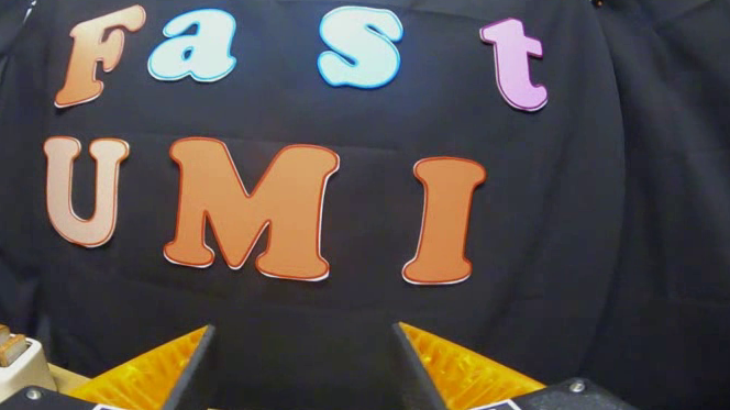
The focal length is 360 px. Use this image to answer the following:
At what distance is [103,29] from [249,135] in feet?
1.991

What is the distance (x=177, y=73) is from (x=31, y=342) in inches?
30.32

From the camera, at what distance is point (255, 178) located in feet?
2.265

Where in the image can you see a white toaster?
[4,372]

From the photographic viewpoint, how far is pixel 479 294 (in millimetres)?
739

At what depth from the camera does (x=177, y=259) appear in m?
0.678

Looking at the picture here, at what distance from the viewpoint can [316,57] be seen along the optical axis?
71.2 cm

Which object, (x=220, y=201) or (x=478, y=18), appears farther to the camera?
(x=478, y=18)

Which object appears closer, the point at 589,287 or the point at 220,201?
the point at 220,201

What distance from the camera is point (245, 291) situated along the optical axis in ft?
2.275

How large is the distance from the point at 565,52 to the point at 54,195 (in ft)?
4.591

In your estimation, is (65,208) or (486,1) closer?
(65,208)

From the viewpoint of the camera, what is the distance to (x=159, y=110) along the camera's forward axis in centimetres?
68.1

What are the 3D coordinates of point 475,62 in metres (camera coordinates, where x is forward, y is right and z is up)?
(0.743, 0.267, 0.366)

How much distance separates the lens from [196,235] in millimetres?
680

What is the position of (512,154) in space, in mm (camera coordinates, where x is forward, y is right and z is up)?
(743, 330, 121)

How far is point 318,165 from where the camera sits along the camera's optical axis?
69.9cm

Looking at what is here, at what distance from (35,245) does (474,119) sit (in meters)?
1.174
